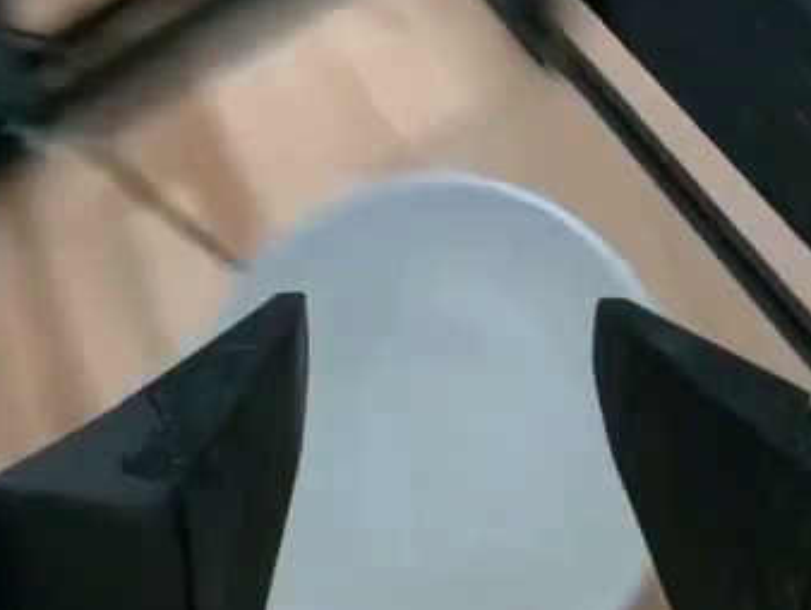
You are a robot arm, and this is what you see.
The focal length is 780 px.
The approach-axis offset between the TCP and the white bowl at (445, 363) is 13.9 cm.
